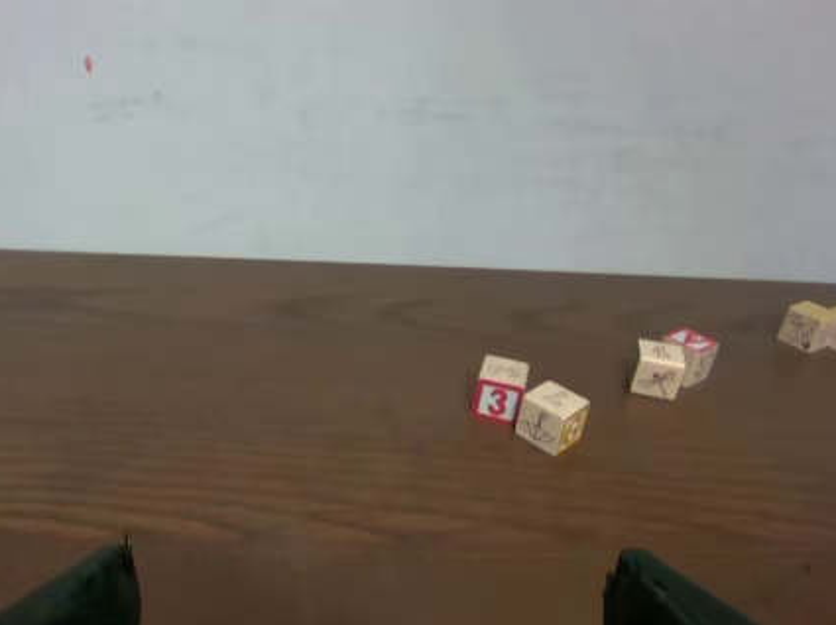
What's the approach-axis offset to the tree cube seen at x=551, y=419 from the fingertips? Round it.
Around 25 cm

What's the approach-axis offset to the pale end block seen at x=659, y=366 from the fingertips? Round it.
Around 31 cm

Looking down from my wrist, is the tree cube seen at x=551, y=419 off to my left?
Nope

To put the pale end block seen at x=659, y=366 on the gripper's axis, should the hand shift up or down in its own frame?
Down

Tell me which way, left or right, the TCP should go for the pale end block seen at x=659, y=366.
Right

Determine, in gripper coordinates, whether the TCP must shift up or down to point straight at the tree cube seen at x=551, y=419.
Down

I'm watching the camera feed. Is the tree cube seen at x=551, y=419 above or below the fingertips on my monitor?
Above

